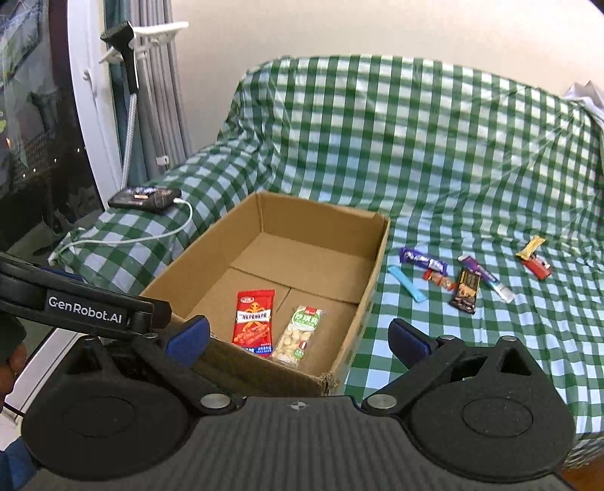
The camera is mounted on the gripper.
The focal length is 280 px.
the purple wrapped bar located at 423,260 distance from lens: 56 centimetres
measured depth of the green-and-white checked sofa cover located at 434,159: 69 centimetres
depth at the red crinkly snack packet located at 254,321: 43 centimetres
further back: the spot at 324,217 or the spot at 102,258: the spot at 324,217
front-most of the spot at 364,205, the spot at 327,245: the spot at 327,245
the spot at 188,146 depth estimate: 114 centimetres
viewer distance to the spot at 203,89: 98 centimetres
